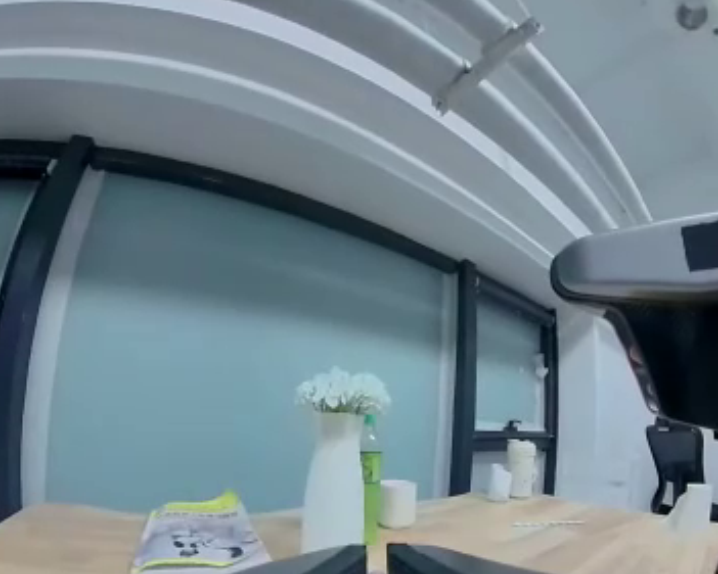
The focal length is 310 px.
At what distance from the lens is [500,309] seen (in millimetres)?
1698

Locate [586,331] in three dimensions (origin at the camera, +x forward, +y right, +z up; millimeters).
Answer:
(1671, 1424, -202)

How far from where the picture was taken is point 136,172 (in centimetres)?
97.1

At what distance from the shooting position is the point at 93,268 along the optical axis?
820 millimetres

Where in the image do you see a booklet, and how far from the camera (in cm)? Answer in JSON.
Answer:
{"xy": [195, 540], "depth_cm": 30.3}

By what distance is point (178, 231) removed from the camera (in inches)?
39.11

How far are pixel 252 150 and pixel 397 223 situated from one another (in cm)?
62.7

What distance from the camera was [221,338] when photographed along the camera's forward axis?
37.07 inches

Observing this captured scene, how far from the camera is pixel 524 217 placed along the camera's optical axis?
1.45 meters

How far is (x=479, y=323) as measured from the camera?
61.33 inches

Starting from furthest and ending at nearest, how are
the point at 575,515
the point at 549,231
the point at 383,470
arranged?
the point at 549,231, the point at 383,470, the point at 575,515

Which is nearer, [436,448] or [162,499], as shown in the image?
[162,499]

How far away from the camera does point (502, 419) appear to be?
1453mm

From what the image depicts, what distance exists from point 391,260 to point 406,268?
8.1 cm

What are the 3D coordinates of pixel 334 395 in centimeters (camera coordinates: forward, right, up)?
(38.4, -3.3, -14.0)

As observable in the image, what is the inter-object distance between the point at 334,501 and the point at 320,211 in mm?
1073

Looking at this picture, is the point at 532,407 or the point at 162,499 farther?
the point at 532,407

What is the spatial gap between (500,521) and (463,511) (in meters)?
0.10
